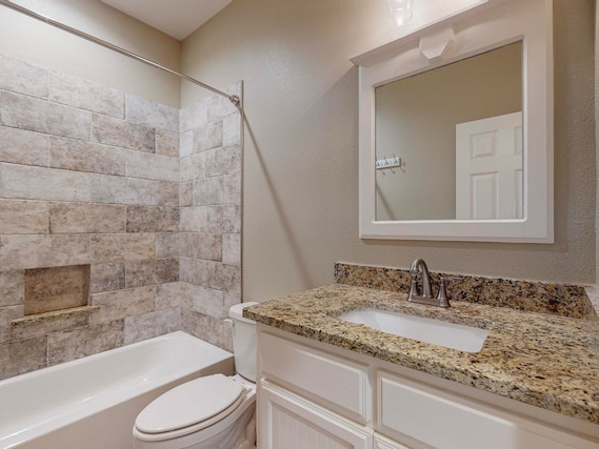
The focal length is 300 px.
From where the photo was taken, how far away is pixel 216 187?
85.7 inches

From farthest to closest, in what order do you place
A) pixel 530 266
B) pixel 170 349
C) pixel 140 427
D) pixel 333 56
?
pixel 170 349
pixel 333 56
pixel 140 427
pixel 530 266

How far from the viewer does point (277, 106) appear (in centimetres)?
180

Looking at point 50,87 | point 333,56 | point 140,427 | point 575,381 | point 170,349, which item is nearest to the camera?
point 575,381

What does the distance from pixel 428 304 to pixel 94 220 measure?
2077 millimetres

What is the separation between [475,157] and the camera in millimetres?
1146

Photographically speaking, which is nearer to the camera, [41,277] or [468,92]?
[468,92]

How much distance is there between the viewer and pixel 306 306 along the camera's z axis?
3.63ft

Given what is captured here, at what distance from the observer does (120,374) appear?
2.05 metres

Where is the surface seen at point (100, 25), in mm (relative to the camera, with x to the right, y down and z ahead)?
(-1346, -1348, 2095)

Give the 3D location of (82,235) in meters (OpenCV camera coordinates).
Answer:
(-1.39, 0.07, 1.99)

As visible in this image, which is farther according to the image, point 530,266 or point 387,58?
point 387,58

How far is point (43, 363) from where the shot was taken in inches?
72.1

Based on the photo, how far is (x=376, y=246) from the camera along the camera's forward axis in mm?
1384

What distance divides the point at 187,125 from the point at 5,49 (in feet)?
3.42

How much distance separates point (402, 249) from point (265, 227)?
2.85 ft

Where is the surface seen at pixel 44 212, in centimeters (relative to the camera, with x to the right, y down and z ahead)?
(-151, -7, 184)

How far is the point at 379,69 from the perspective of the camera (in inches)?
53.2

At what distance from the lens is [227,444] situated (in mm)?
1481

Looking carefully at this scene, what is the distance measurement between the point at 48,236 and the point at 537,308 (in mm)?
2453

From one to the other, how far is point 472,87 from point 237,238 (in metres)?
1.51

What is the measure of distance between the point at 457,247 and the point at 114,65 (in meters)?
2.45

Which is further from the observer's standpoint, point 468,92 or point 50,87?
point 50,87
